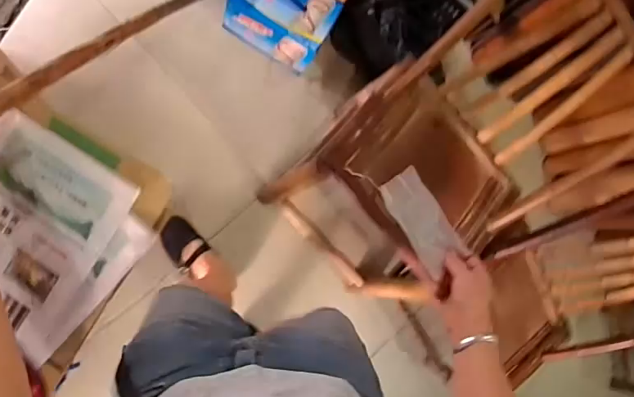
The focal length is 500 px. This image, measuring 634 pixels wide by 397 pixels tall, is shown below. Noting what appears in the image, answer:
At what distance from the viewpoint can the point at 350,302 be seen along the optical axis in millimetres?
1407

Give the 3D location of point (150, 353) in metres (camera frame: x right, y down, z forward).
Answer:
(-0.197, 0.199, 0.589)

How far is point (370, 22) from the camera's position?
124.9cm

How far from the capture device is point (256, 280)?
1309 millimetres

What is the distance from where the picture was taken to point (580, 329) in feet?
5.24

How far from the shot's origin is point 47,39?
1.23 m

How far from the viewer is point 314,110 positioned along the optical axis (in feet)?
4.81

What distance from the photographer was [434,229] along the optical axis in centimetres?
66.2

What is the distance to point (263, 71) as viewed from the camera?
1.41m

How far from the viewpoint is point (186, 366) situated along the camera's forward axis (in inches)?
21.61
